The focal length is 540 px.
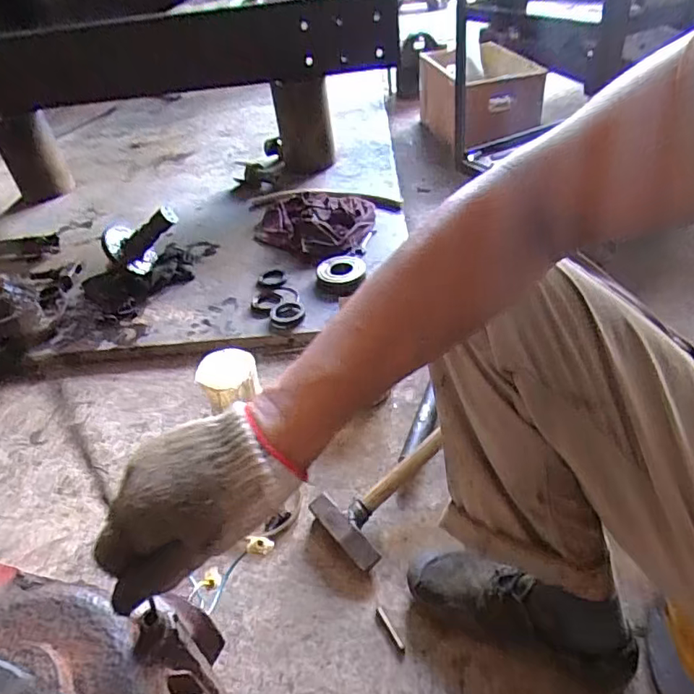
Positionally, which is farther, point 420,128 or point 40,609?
point 420,128

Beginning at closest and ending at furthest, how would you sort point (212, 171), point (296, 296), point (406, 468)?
point (406, 468) < point (296, 296) < point (212, 171)

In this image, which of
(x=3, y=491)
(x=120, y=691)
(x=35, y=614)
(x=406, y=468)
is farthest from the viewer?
(x=3, y=491)

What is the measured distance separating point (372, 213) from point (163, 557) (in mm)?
1145

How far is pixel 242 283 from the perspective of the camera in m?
1.206

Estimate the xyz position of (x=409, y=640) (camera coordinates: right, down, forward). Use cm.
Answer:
(7.3, 34.1, 62.7)

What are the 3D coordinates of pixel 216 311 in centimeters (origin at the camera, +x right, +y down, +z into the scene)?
(-27.2, -7.3, 112.5)

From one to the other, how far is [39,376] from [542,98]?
1.655 m

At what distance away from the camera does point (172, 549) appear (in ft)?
0.978

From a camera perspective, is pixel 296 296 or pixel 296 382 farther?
pixel 296 296

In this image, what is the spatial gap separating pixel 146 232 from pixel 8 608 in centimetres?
96.8

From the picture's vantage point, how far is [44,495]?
844 mm

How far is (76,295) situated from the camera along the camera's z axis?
121.4 centimetres

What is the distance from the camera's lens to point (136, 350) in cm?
106.5

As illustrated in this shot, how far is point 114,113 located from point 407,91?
47.00 inches

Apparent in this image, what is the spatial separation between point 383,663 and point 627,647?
0.257 metres

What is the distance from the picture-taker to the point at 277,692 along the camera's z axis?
597 millimetres

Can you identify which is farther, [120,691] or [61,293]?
[61,293]

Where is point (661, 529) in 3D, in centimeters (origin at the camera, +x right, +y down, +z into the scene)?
(24.6, 14.3, 42.2)

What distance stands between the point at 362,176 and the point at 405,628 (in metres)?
1.199

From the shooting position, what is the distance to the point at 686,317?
1009 mm

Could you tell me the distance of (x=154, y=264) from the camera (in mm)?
1232

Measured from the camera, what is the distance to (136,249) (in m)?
1.211
